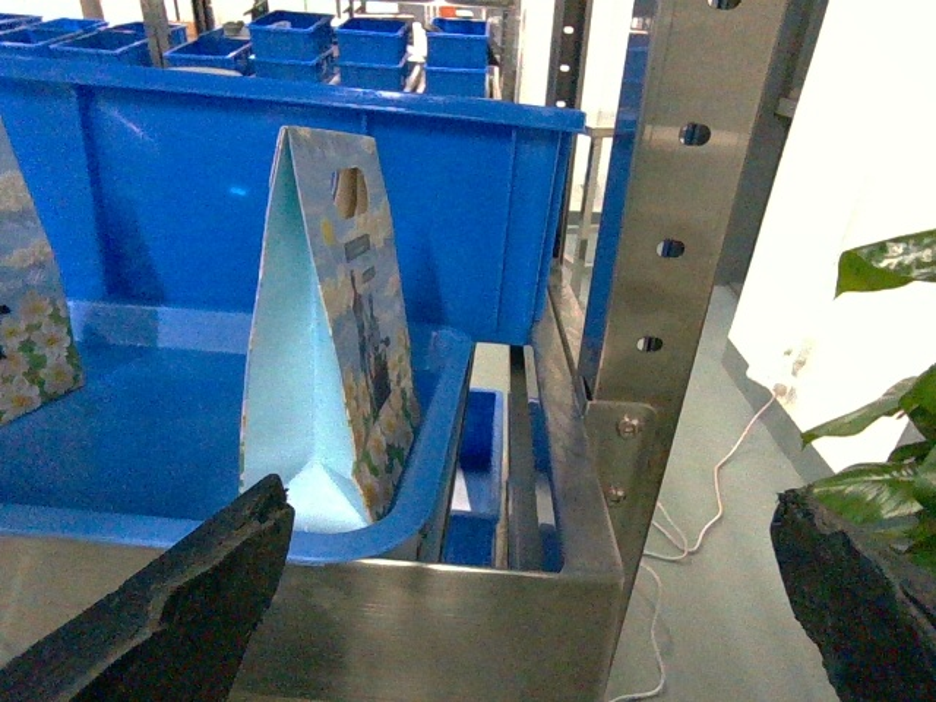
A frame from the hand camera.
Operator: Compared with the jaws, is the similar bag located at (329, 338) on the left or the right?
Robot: left
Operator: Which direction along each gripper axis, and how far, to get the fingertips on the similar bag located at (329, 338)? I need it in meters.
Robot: left by 0.069 m, then down by 0.037 m, then forward by 0.126 m
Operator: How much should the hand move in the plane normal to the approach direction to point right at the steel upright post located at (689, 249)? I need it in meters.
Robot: right by 0.085 m, then down by 0.020 m
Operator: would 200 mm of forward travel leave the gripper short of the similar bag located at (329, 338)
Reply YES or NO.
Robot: NO
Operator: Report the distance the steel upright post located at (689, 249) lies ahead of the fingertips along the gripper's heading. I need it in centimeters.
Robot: ~18.4 cm
